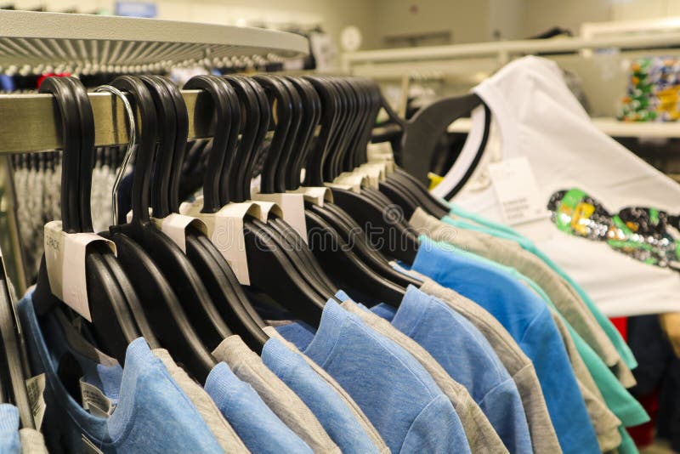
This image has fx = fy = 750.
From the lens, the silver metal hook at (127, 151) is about 49.4 centimetres away.
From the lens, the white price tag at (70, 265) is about 48.4 centimetres away.
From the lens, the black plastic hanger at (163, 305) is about 47.6 centimetres away.
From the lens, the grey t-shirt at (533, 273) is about 69.2 centimetres away.
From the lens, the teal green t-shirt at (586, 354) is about 64.4 centimetres away.
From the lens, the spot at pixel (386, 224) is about 65.0 centimetres away.
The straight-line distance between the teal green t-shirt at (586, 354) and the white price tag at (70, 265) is 42.6 centimetres.
